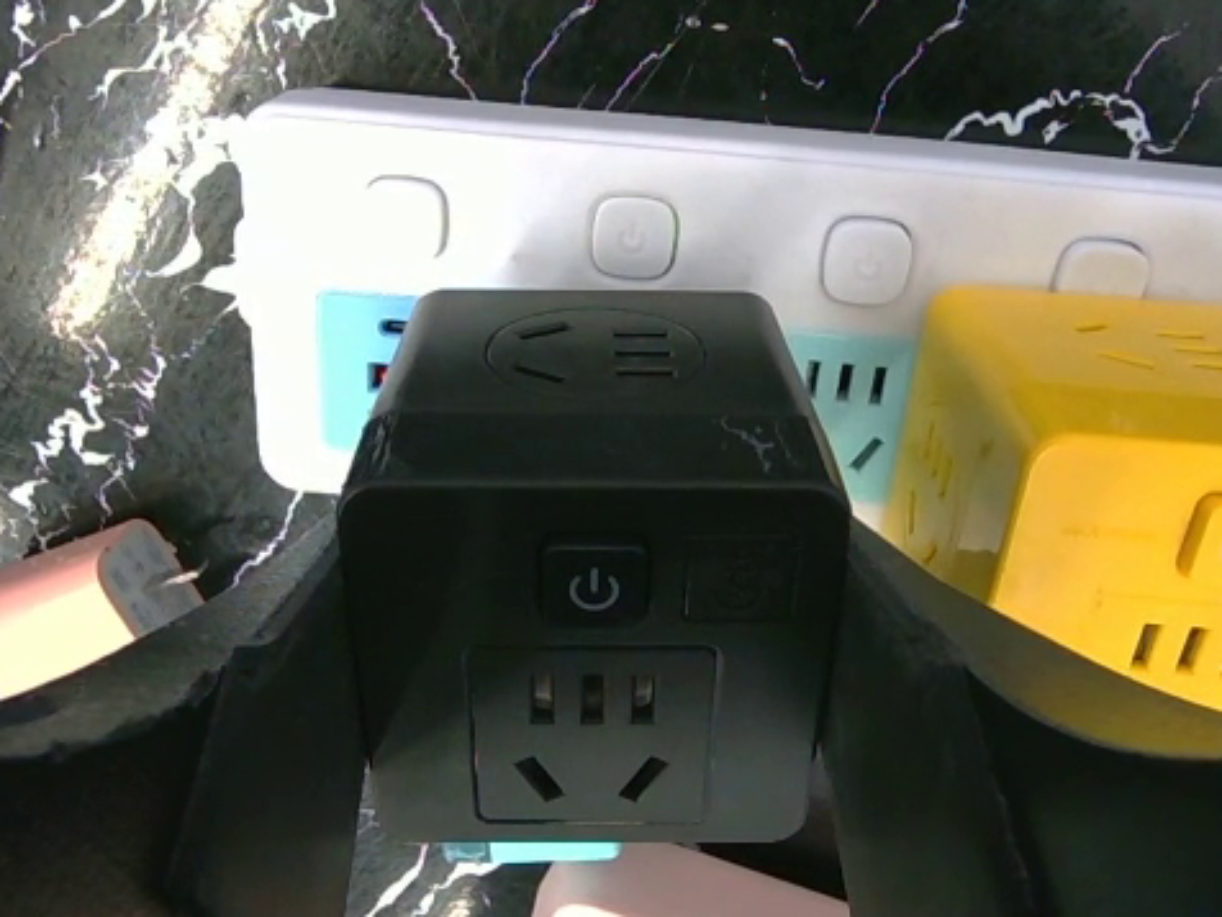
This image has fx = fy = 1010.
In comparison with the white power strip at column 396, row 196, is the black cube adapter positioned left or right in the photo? right
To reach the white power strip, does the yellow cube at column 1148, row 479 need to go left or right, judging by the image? left
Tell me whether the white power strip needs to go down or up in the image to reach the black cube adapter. down
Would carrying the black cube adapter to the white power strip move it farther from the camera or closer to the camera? farther
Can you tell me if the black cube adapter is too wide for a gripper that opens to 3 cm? yes
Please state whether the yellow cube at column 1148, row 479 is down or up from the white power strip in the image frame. down
